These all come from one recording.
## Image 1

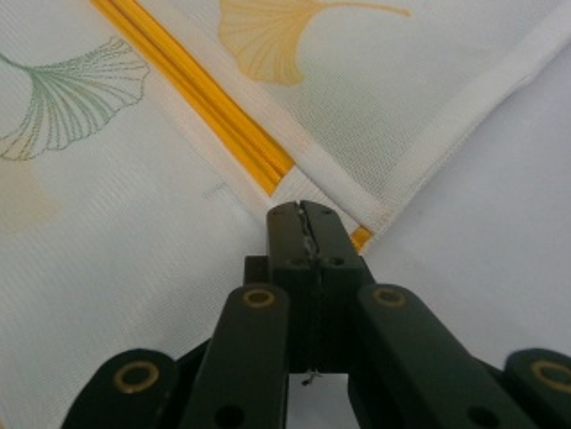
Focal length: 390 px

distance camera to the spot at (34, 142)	4.5 in
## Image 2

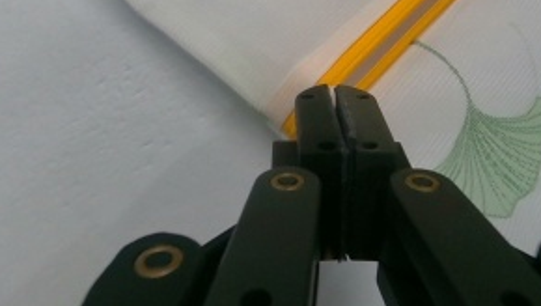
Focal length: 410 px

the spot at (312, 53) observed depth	5.5 in
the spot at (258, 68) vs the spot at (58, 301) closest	The spot at (58, 301)
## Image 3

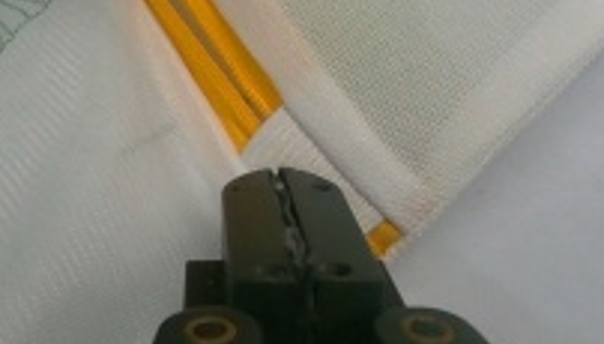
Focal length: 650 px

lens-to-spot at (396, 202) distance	4.1 in
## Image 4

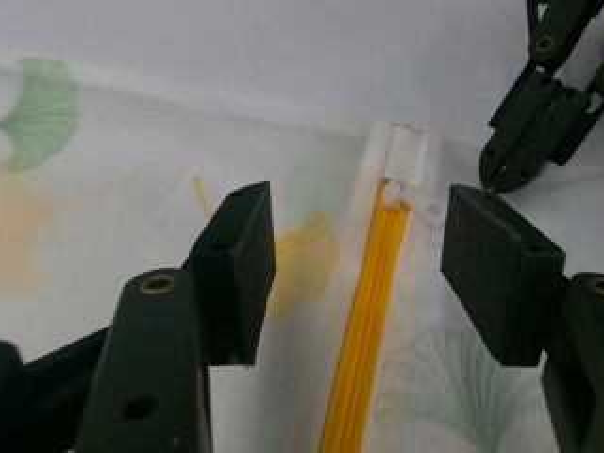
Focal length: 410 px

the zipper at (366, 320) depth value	5.1 in
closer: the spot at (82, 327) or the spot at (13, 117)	The spot at (82, 327)
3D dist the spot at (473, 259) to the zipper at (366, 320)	2.1 in
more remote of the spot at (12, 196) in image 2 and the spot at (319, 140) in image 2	The spot at (12, 196) in image 2
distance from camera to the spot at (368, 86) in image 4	7.2 in
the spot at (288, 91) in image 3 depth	4.3 in
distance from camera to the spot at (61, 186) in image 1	4.3 in
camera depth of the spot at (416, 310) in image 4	5.1 in
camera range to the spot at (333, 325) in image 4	5.1 in
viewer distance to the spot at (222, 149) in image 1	4.3 in
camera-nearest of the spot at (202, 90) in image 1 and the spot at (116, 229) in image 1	The spot at (116, 229) in image 1
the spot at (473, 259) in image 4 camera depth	3.3 in
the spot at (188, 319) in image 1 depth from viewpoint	3.8 in
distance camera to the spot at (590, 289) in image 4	2.4 in
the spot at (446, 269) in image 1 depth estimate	4.5 in
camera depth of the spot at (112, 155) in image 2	5.0 in
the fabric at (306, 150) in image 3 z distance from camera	4.2 in
